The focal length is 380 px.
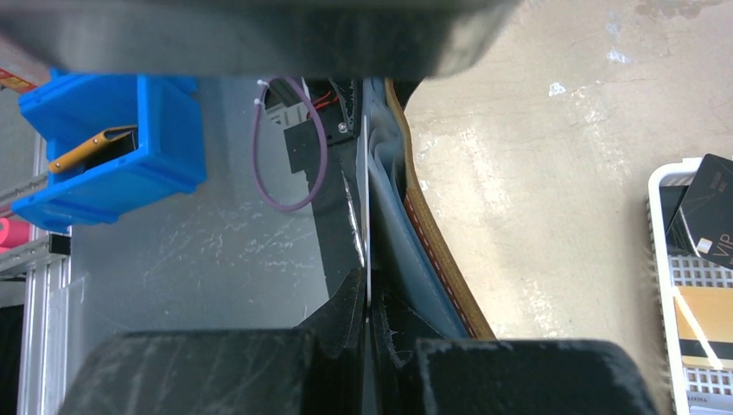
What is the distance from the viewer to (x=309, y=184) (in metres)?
0.465

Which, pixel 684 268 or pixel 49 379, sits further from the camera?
pixel 49 379

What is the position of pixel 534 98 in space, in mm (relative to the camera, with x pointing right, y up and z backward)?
(180, 128, -416)

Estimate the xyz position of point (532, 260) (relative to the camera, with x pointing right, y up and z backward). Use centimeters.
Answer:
(16.0, -4.8, -37.6)

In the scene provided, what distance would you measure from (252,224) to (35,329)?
0.380 metres

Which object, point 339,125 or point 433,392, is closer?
point 433,392

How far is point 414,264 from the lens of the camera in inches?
3.87

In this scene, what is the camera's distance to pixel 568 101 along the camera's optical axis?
0.405 m

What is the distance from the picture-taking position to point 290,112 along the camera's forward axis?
50.2cm

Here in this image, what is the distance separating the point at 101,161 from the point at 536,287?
22.85 inches

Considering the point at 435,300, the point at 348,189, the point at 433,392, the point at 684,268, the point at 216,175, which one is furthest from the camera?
the point at 216,175

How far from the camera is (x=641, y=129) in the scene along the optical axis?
1.233 feet

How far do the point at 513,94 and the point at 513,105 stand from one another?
0.56 inches

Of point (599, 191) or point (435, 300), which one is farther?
point (599, 191)

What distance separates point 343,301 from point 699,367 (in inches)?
13.36

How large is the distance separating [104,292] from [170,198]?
0.526ft

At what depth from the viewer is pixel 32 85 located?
585mm

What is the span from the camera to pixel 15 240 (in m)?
0.576

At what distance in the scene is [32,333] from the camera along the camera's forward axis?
53.9cm

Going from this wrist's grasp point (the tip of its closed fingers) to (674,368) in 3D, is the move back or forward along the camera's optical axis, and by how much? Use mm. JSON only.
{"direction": "forward", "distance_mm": 141}

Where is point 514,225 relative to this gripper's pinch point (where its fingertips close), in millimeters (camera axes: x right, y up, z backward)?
(149, 13, -241)

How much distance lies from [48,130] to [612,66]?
0.728 meters

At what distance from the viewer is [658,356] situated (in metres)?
0.326

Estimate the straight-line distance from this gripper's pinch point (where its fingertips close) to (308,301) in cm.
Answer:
29.8

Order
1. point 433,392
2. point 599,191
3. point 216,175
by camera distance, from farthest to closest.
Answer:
point 216,175
point 599,191
point 433,392

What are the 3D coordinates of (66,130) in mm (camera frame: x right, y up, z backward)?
(-439, 118, -529)

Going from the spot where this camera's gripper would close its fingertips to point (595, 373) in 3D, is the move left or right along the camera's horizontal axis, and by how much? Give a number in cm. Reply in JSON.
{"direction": "right", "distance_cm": 2.1}
